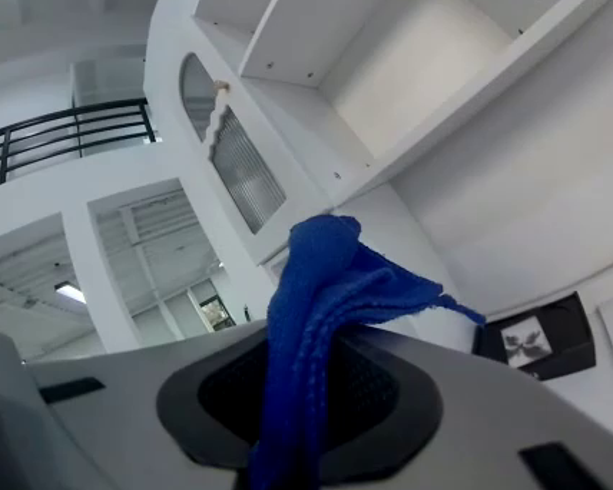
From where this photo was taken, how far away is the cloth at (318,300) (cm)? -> The cloth at (318,300) sits 9.4 cm from the camera.
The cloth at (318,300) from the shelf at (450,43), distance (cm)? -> The distance from the cloth at (318,300) to the shelf at (450,43) is 53.0 cm.
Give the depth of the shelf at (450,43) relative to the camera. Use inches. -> Relative to the camera, the shelf at (450,43) sits at a depth of 10.7 in.
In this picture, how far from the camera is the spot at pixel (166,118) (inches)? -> From the lens, the spot at pixel (166,118) is about 53.4 in away.
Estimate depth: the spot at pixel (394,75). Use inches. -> Along the camera's viewing axis, the spot at pixel (394,75) is 14.7 in out.
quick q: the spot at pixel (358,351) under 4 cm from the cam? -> no
